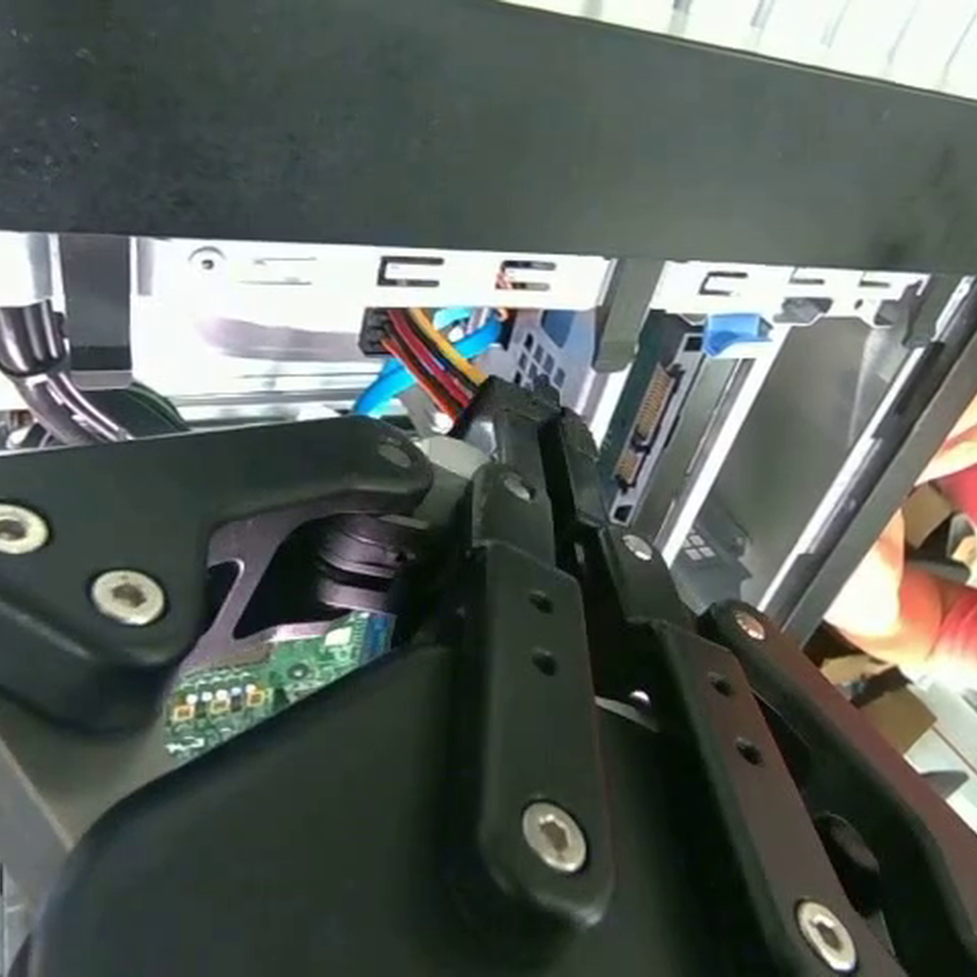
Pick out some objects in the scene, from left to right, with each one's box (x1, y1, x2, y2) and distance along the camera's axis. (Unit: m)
1. blue cable: [352, 315, 503, 415], 0.278 m
2. blue cable: [702, 313, 769, 356], 0.193 m

